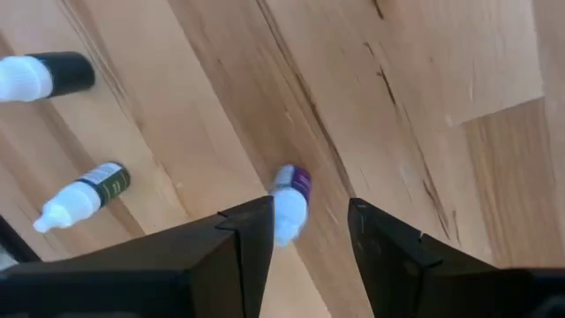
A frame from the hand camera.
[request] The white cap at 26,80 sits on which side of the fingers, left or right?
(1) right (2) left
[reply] (2)
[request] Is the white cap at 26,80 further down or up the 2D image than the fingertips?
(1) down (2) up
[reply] (2)
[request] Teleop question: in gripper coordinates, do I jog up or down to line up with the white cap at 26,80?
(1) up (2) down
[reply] (1)
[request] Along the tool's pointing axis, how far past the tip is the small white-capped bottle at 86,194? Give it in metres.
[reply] 0.028 metres
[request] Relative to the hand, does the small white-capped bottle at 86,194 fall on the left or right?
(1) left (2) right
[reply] (1)
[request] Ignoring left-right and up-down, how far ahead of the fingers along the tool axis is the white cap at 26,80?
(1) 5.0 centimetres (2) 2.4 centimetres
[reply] (2)
